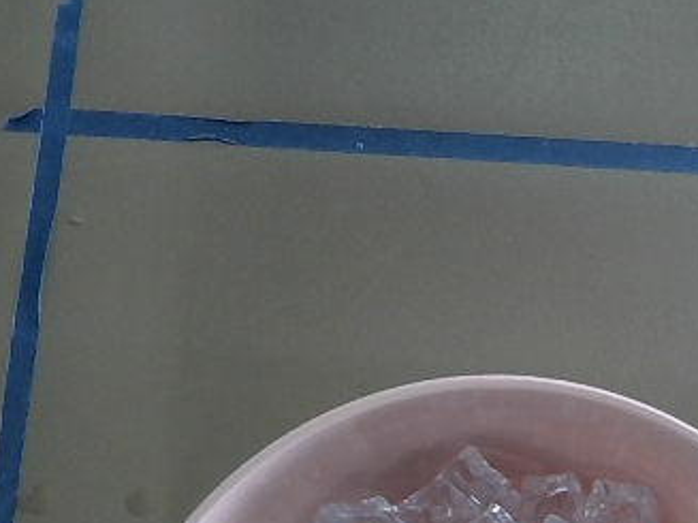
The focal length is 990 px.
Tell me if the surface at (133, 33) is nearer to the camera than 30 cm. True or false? False
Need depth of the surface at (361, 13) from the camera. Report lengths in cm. Maybe 38.2 cm.
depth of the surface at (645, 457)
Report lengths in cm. I'd estimate 26.8 cm.
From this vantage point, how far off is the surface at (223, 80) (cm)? 38.3 cm.
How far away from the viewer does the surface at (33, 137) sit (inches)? I'd say 15.2 in.
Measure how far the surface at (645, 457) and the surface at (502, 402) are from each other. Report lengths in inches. 1.8 in or so.
